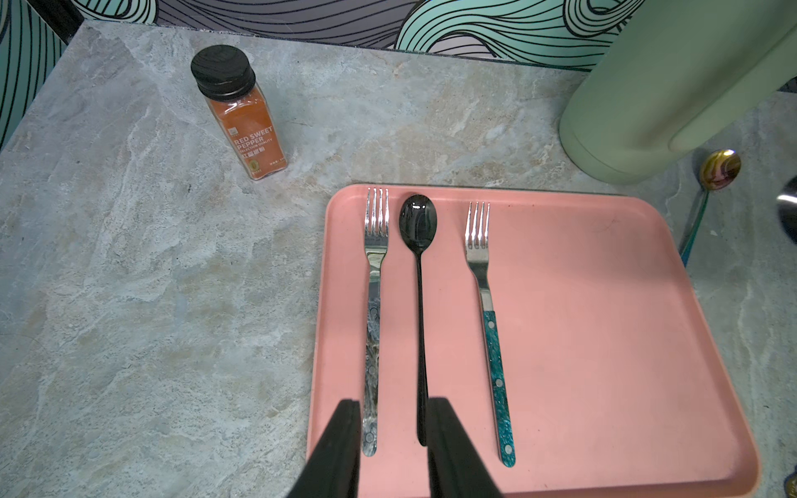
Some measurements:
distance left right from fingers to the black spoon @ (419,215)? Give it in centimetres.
right: 2.5cm
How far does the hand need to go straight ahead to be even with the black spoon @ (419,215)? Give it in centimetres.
20.3cm
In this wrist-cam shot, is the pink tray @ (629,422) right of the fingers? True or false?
true
